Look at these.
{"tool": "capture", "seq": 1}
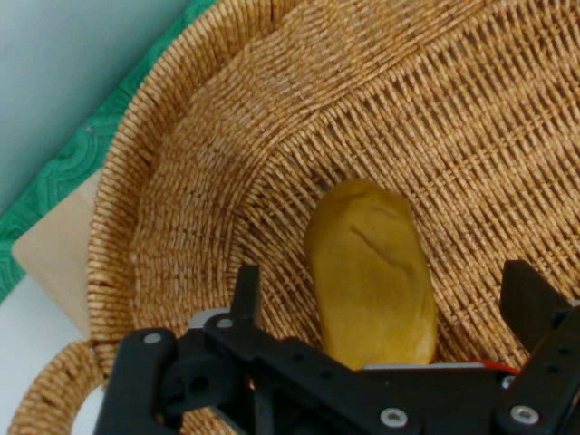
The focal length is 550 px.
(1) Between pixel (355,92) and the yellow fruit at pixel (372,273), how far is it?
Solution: about 10.2 cm
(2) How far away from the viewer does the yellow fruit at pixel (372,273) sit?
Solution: about 21.8 cm
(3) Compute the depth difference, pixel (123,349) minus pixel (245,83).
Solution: about -11.9 cm
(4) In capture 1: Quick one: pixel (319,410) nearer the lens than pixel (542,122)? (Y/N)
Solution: Y
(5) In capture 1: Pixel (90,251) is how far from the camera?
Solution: about 20.2 cm
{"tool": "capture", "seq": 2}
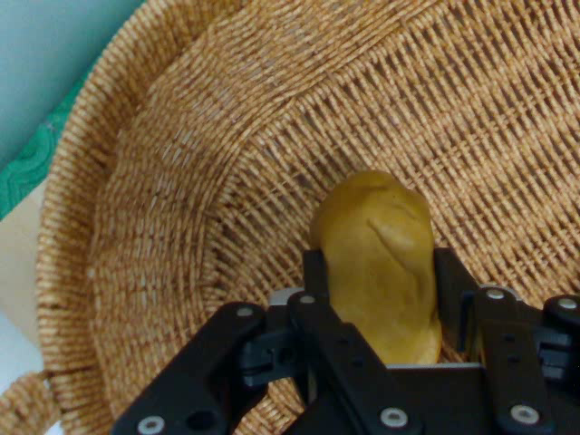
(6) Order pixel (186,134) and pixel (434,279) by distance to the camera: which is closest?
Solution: pixel (434,279)
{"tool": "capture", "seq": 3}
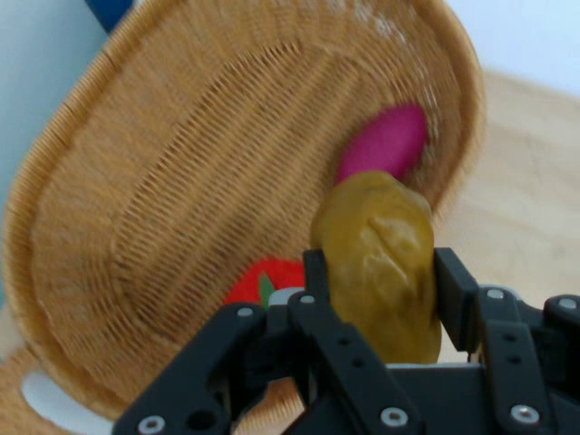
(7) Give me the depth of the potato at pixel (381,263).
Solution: about 17.7 cm
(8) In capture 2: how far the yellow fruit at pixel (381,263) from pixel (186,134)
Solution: about 10.2 cm
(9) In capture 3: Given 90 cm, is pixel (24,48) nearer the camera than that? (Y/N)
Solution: Y
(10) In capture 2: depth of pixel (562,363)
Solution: about 14.0 cm
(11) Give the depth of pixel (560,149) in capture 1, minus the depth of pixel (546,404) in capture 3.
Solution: 17.9 cm
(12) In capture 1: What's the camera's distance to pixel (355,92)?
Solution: about 27.5 cm
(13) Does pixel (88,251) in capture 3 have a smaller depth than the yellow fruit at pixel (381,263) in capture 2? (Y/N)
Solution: N
